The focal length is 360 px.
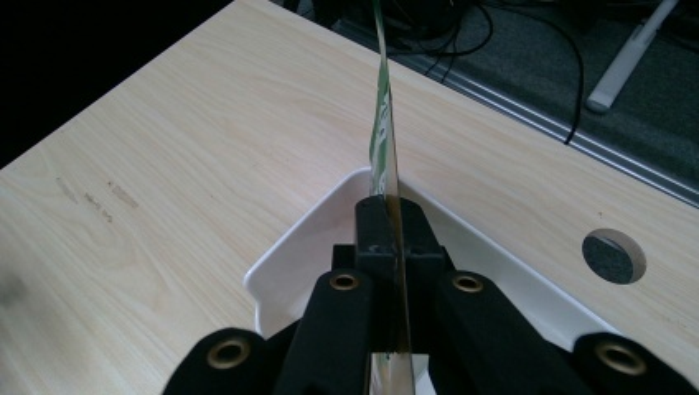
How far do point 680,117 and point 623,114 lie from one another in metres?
0.169

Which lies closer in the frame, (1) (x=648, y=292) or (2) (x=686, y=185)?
(1) (x=648, y=292)

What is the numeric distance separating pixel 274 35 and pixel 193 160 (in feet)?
0.660

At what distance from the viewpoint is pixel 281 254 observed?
0.774 ft

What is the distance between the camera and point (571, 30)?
1.392 metres

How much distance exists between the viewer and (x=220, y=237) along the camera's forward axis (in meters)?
0.338

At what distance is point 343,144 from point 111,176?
25.0cm

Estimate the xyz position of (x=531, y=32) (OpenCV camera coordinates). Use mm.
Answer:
(721, -653, 1405)

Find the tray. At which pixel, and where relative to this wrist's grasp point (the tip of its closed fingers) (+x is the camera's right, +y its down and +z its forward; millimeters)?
[289, 272], offset (-52, 48, 148)

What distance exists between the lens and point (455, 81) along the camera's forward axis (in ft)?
4.350

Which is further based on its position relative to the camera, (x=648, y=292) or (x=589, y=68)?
(x=589, y=68)

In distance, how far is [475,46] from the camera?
139.5cm

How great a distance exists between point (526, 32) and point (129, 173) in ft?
5.007

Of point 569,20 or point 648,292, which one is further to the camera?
point 569,20

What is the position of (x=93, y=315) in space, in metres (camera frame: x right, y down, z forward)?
(-0.225, 0.104, 0.312)

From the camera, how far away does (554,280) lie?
29.8cm

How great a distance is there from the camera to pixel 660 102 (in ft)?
3.959

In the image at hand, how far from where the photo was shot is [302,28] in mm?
463

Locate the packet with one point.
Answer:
[381, 130]
